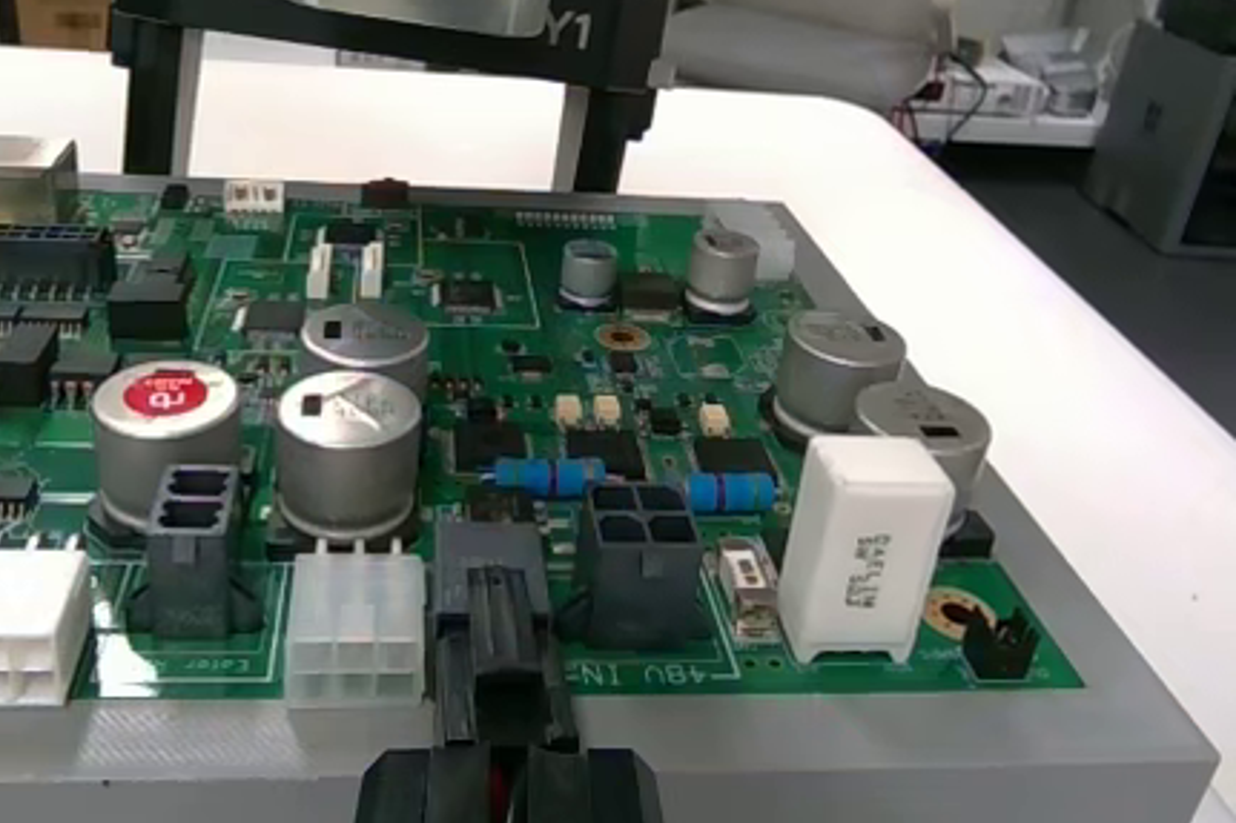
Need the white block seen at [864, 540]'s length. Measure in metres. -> approx. 0.024 m
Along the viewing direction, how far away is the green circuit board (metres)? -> approx. 0.185 m
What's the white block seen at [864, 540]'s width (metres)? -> approx. 0.016 m
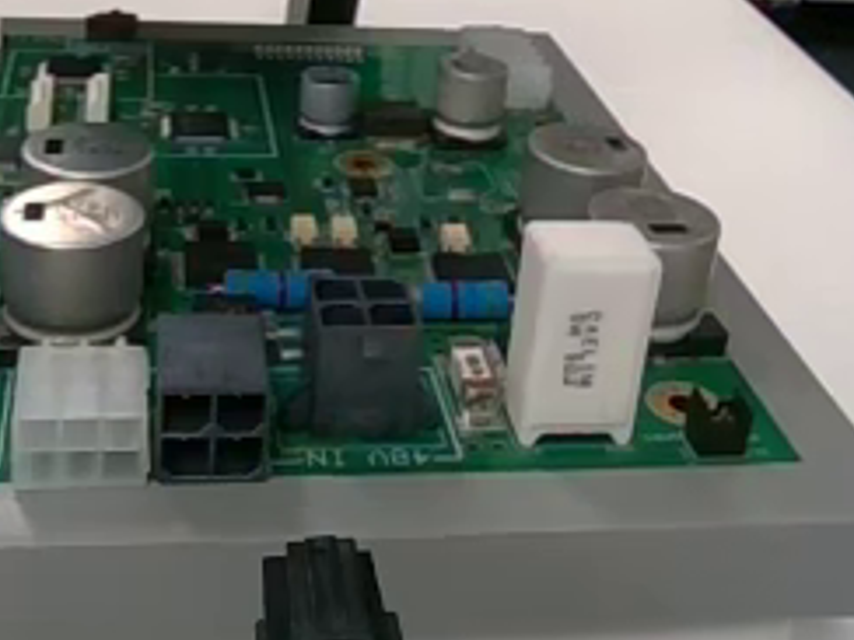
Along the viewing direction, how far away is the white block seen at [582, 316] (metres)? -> approx. 0.154 m
